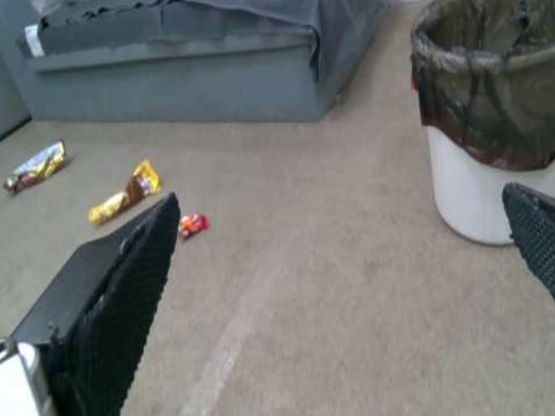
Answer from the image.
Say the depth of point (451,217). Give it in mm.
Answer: 611 mm
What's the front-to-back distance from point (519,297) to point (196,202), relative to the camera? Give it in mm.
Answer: 381 mm
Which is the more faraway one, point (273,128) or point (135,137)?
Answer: Point (135,137)
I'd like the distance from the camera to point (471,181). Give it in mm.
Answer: 557 mm
